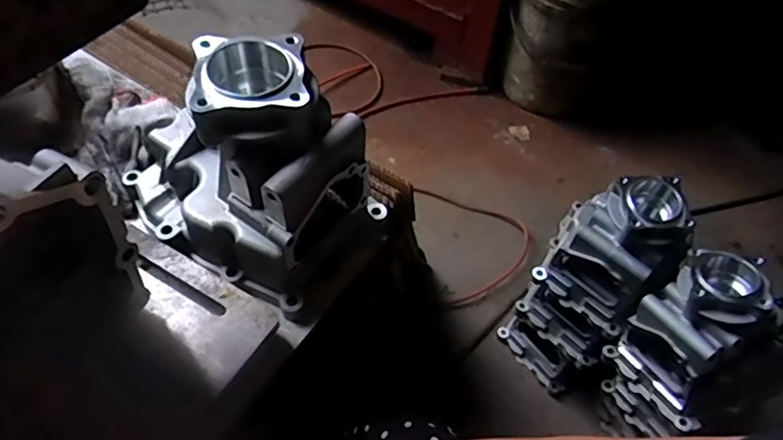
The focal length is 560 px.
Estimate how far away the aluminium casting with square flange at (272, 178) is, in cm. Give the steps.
Edge pixels: (184, 102), (389, 227)
Actual span ≈ 22.2 cm
Apparent span = √((389 − 184)² + (227 − 102)²) = 240 px
Depth = focal length × actual span / apparent span = 560 × 22.2 / 240 = 51.8 cm
